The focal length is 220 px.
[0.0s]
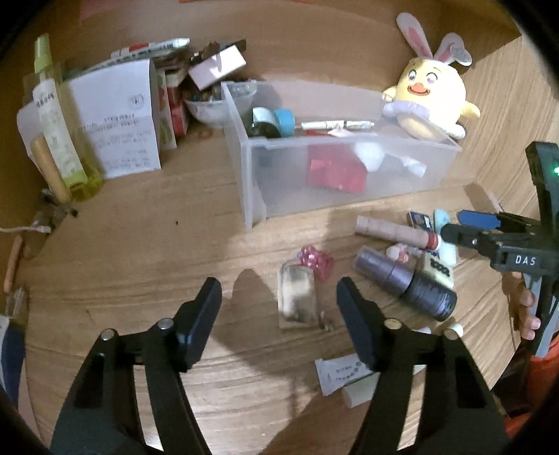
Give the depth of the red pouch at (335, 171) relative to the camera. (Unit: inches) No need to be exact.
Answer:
6 inches
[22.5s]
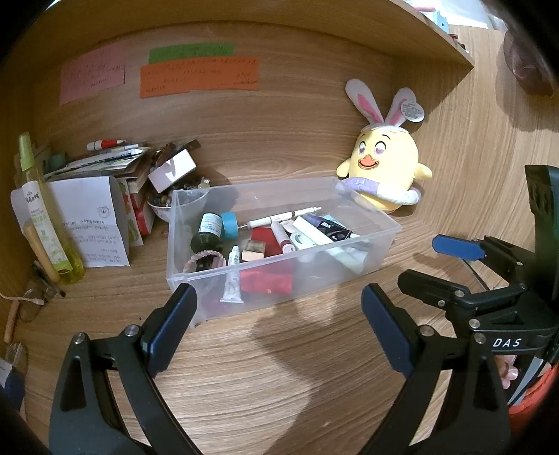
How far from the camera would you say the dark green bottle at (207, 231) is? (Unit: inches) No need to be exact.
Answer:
10 inches
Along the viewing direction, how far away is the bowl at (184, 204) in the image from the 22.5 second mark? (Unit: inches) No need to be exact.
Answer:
11 inches
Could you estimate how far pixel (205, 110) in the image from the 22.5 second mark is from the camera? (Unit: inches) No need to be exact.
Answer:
12 inches
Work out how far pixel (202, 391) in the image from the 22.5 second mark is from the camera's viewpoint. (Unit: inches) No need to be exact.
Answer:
5 inches
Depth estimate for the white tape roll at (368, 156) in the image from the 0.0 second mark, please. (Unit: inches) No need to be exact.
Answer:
6 inches
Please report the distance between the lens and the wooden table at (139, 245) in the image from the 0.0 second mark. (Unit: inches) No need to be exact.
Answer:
6 inches
